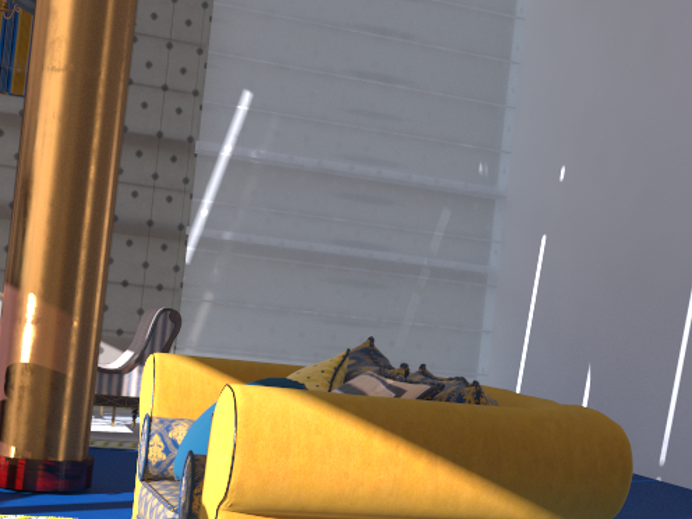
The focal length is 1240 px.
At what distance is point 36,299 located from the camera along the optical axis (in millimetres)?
6288

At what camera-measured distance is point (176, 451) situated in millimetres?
3938

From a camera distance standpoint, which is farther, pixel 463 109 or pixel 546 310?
pixel 463 109

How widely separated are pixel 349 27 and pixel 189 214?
2.60 m

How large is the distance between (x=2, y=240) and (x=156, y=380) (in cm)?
864

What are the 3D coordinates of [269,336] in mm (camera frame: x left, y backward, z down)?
(782, -12928, 808)

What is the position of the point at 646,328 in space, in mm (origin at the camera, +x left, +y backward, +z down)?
(-2593, -10496, 593)

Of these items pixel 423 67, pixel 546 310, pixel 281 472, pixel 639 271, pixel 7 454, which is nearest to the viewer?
pixel 281 472

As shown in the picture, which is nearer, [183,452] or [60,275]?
[183,452]

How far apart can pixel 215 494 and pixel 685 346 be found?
7.73 meters

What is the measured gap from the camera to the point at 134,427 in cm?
1000

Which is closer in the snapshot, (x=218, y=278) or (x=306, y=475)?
(x=306, y=475)

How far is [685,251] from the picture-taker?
1005 centimetres

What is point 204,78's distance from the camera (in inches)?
513

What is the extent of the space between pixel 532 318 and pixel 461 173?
190 cm

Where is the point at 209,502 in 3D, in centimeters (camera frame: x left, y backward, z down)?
(31, -282, 55)

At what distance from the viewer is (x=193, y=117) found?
42.4 feet

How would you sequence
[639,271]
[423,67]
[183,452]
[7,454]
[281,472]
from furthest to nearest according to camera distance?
[423,67]
[639,271]
[7,454]
[183,452]
[281,472]

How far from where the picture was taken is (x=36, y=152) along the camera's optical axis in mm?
6352

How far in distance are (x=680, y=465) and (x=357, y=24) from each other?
6022 mm

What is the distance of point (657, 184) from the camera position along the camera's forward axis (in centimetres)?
1062

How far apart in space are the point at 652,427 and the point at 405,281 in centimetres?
390

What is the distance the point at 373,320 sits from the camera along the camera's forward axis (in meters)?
13.3
